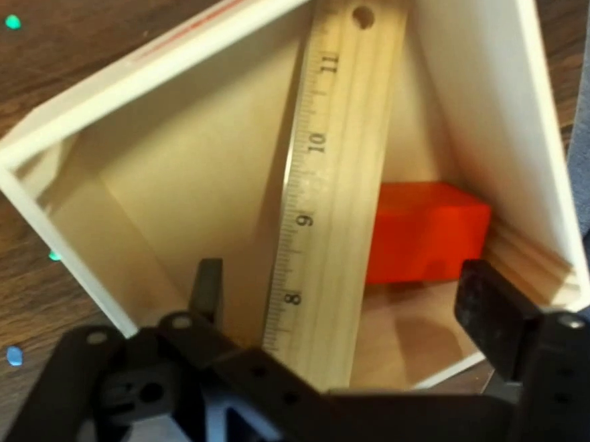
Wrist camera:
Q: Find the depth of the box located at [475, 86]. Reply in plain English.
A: From where the picture was taken, the box located at [475, 86] is about 16.0cm away.
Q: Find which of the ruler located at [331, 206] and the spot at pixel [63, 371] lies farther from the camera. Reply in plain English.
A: Given the ruler located at [331, 206] and the spot at pixel [63, 371], the farther one from the lens is the ruler located at [331, 206].
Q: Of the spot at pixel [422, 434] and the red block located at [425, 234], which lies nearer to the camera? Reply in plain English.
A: The spot at pixel [422, 434] and the red block located at [425, 234] differ in depth, and the closer of them is the spot at pixel [422, 434].
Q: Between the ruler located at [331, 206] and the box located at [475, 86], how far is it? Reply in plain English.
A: The estimated distance from the ruler located at [331, 206] to the box located at [475, 86] is 5.8cm.
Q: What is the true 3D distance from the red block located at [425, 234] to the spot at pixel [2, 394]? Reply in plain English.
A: The estimated distance from the spot at pixel [2, 394] to the red block located at [425, 234] is 18.4cm.
